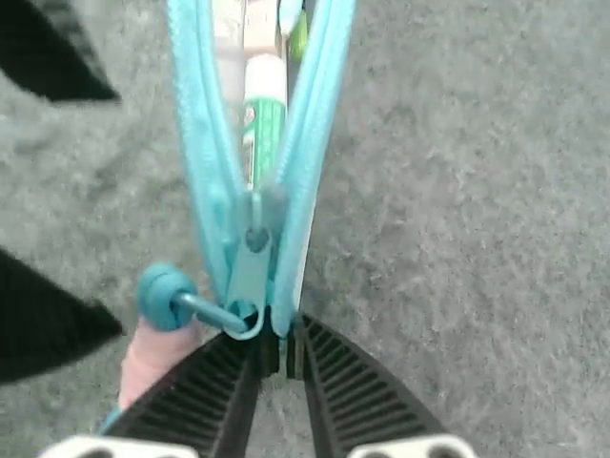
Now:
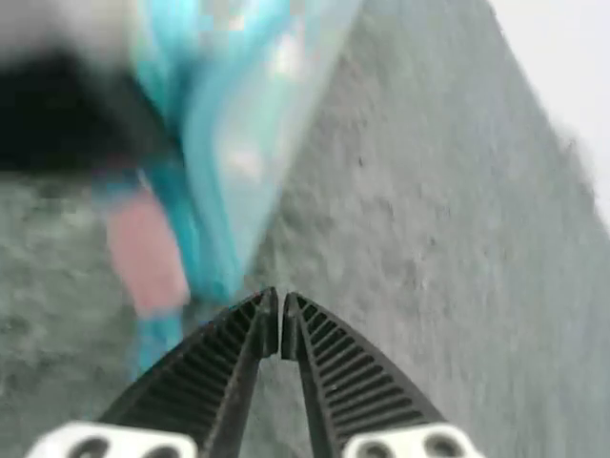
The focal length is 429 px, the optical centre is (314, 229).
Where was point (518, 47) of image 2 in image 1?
out of view
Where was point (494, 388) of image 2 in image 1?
[548, 243]
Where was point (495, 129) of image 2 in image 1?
out of view
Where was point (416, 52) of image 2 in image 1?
out of view
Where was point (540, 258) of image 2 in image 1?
[593, 104]
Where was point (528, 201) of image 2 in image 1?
[573, 45]
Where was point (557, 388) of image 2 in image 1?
out of view
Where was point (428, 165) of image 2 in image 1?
[450, 34]
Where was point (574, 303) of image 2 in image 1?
out of view
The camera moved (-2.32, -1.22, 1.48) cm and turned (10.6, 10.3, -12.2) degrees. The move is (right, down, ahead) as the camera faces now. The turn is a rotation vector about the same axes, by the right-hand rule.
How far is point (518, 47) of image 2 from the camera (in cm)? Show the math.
Match in image 1: out of view, so can't triangulate
Depth: about 38.0 cm
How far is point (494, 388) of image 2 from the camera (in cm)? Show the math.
Match in image 1: (548, 243)
Lens distortion: small
With the camera's turn undone = (548, 243) rotated by (-10.6, -10.3, 12.2) degrees = (446, 359)
Disparity in x = 446 - 494 = -48 px
Pixels from centre = 446 - 314 = 132 px
Depth = (focal length * move right - pixels from centre * move ahead) / disparity = (429 * (-2.32) - 132 * 1.48) / (-48) = (-995.28 - 195.36) / (-48) = -1190.64 / (-48) = 24.8 cm
